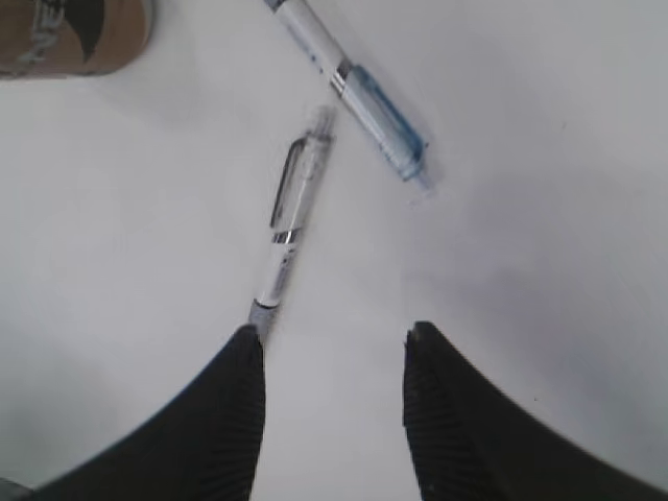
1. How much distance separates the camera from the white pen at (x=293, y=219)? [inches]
9.0 inches
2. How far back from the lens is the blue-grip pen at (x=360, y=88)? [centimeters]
20.1 centimeters
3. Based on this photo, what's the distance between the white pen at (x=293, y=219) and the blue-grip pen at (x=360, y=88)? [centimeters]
6.4 centimeters
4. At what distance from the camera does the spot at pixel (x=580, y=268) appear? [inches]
8.3 inches
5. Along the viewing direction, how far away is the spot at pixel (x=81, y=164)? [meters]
0.251 meters
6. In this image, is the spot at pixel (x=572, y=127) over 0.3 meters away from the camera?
No
